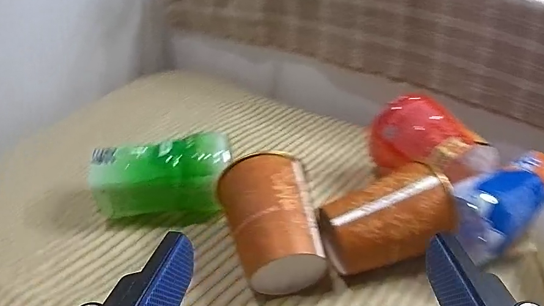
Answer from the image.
[request] how long is the orange paper cup at x=264, y=194
Measure in centimeters. Answer in a sentence.
[reply] That's around 9.8 cm.
[request] The orange paper cup at x=264, y=194 — how wide is it in reality? Measure in centimeters. Answer in a sentence.
[reply] I'd say 5.5 cm.
